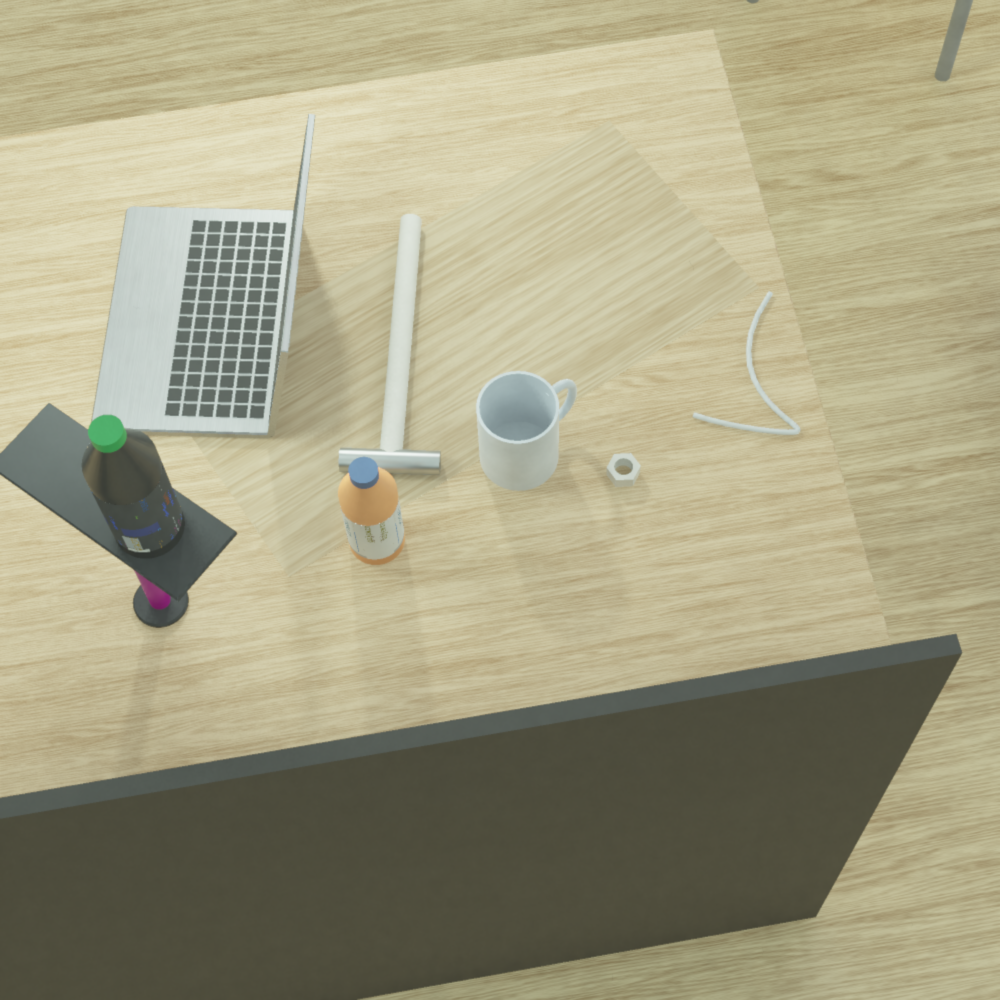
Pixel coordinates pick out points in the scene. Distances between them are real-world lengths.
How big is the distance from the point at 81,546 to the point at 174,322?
28.8 cm

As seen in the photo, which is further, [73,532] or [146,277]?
[146,277]

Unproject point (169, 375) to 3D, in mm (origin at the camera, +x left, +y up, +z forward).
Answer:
(373, 140, 2053)

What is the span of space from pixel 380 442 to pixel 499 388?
15.4 cm

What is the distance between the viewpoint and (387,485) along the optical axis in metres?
1.852

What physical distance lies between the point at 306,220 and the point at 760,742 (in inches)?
32.45

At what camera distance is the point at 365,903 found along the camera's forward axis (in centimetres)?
212.2

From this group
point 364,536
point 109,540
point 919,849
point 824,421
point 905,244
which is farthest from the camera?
point 905,244

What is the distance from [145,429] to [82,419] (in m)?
0.079

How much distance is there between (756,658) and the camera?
1899 mm

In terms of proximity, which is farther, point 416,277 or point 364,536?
point 416,277

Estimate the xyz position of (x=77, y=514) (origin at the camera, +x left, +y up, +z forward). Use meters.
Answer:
(0.397, -0.014, 1.709)

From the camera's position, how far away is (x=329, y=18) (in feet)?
11.075

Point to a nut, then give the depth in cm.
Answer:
(624,461), 199.4 cm

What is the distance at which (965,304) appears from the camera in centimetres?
306.8

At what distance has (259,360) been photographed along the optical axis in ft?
6.755

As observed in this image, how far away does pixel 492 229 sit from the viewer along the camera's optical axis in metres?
2.146

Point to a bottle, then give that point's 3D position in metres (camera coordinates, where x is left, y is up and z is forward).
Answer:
[132, 488], at (0.317, 0.010, 1.569)

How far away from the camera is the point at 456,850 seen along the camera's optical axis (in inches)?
78.35
